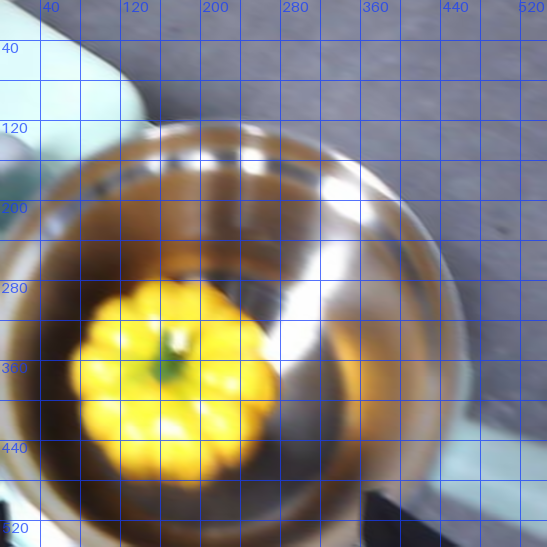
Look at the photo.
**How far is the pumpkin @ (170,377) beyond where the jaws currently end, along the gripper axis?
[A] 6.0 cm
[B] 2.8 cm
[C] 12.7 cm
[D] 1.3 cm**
[C]

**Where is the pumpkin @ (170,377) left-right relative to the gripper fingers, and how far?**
Left by 0.5 cm.

